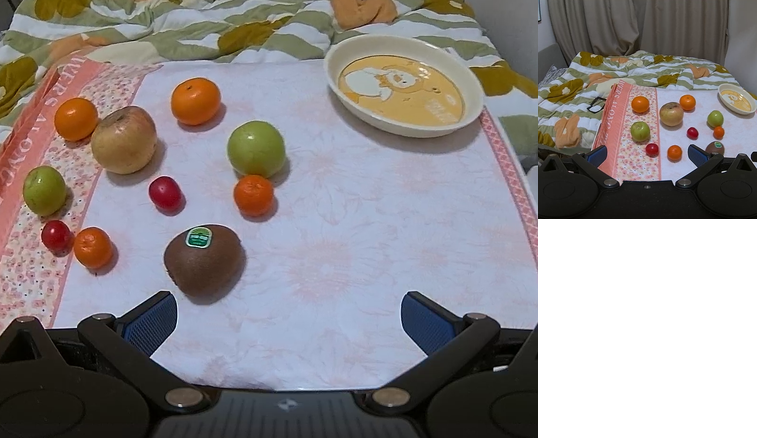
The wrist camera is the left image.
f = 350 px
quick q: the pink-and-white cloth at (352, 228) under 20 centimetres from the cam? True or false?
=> false
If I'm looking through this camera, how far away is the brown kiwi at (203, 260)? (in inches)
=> Around 10.3 inches.
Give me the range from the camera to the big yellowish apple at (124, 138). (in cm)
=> I'd estimate 32.0 centimetres.
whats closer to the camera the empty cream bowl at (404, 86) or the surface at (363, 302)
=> I'd say the surface at (363, 302).
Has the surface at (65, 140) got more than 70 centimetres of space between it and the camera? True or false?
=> false
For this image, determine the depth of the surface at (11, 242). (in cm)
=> Approximately 32.8 centimetres.
